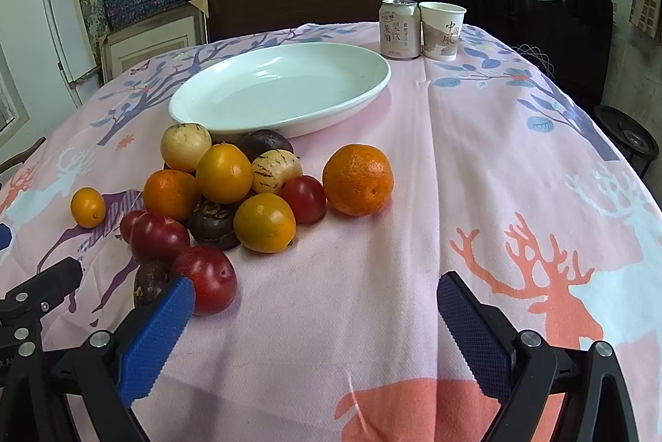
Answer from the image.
If this photo were rotated 90 degrees counterclockwise, would the larger orange seen at (358, 180) end up below or above the red plum?

Above.

Viewing this photo upside down, on which side of the larger orange seen at (358, 180) does the red plum appear: left or right?

Right.

In pixel coordinates with the origin at the top-left and y increasing downward, which has the smaller y value: the red plum or the larger orange seen at (358, 180)?

The larger orange.

